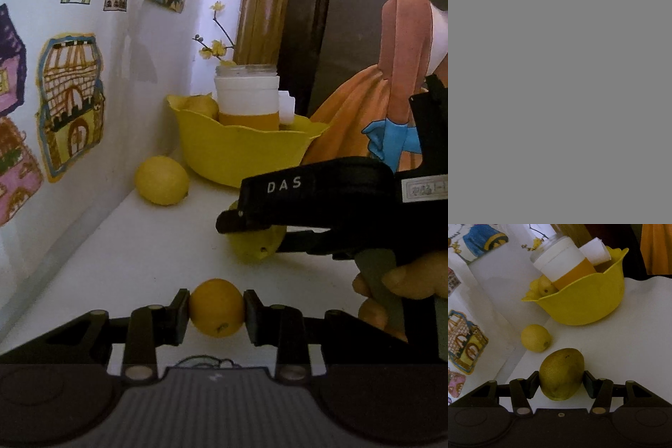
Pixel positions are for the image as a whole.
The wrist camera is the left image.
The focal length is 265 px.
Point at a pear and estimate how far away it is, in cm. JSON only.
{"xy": [256, 247], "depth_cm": 20.6}
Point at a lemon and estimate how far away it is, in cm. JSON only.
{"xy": [163, 180], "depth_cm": 27.1}
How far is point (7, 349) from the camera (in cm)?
12.6
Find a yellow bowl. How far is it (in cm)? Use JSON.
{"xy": [238, 156], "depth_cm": 29.1}
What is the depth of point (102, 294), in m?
0.19
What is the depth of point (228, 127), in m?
0.26
